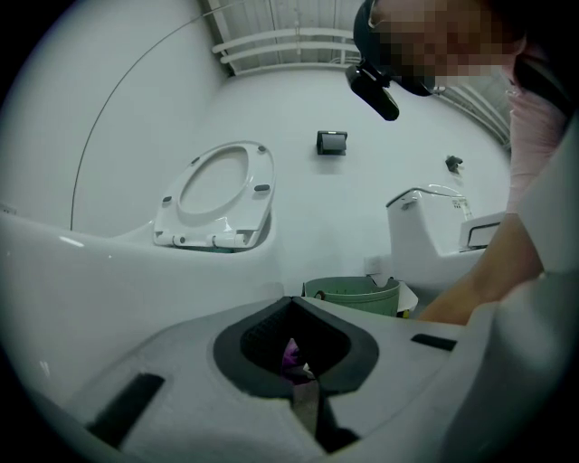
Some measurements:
<question>What's the range from the camera to point (183, 213)? Roughly is fine. Use a full sentence.</question>
<answer>In this image, the depth of point (183, 213) is roughly 31 cm.</answer>
<question>Who is nearer to the camera, point (382, 272) or point (218, 167)? Use a full sentence.</question>
<answer>Comparing how far point (382, 272) and point (218, 167) are from the camera, the nearer is point (218, 167).</answer>
<question>Which object, point (252, 144) or point (366, 174), has more distance to the camera? Use a full sentence.</question>
<answer>Comparing point (252, 144) with point (366, 174), the object at greater depth is point (366, 174).</answer>
<question>Could you estimate how far point (409, 166) is from the camera? Roughly is fine. Use a full sentence.</question>
<answer>In this image, the depth of point (409, 166) is roughly 71 cm.</answer>
